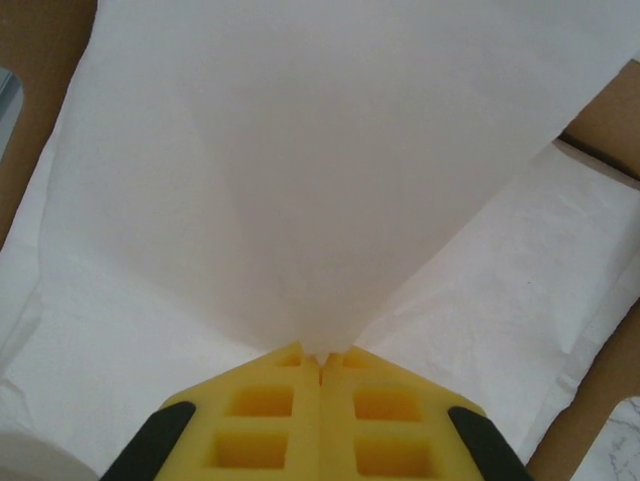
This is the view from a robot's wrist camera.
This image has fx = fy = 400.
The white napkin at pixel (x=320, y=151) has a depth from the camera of 10.6 centimetres.
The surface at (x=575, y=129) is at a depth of 11.3 centimetres.
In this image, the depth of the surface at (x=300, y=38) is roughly 10.1 centimetres.
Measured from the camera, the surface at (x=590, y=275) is 12.0 centimetres away.
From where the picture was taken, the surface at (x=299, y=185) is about 10.8 centimetres away.
